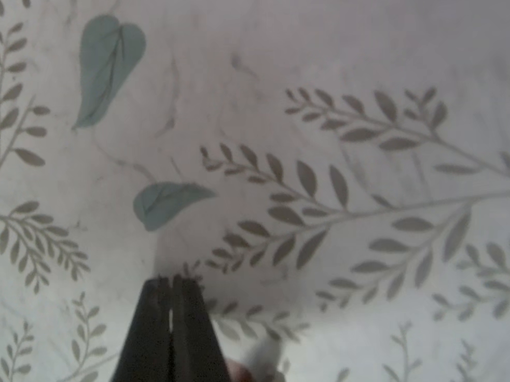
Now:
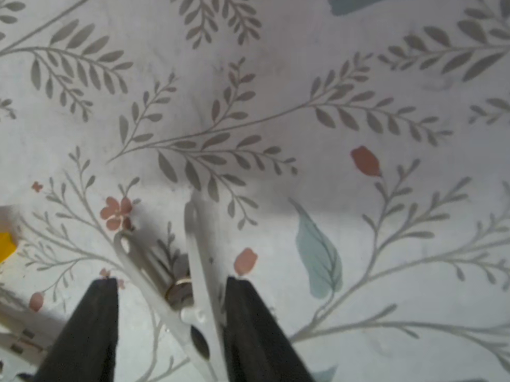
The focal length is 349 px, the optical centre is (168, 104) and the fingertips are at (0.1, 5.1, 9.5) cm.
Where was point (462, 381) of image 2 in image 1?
out of view
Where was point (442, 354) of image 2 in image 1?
out of view
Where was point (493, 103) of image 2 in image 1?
[337, 285]
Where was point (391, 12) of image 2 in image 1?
[201, 216]
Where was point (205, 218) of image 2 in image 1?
out of view
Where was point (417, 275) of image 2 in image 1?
out of view
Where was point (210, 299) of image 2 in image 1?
out of view
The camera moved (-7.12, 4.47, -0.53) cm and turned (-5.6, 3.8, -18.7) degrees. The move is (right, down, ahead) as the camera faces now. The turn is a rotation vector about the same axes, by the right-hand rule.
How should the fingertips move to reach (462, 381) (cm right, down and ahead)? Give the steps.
Match in image 1: out of view, so can't triangulate
Depth ~ 11.1 cm
Right of the camera ~ 9.4 cm
Down from the camera ~ 8.3 cm
Offset = (right, down, depth) - fingertips = (9.4, 8.3, 11.1) - (0.1, 5.1, 9.5) = (9.3, 3.2, 1.6) cm
Would closing now pinch that exact spot? no
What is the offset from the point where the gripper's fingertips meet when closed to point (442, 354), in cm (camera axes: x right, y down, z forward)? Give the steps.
Match in image 1: out of view, so can't triangulate
Depth ~ 11.1 cm
Right of the camera ~ 8.7 cm
Down from the camera ~ 7.5 cm
Offset = (right, down, depth) - fingertips = (8.7, 7.5, 11.1) - (0.1, 5.1, 9.5) = (8.6, 2.4, 1.6) cm
Would closing now pinch that exact spot? no
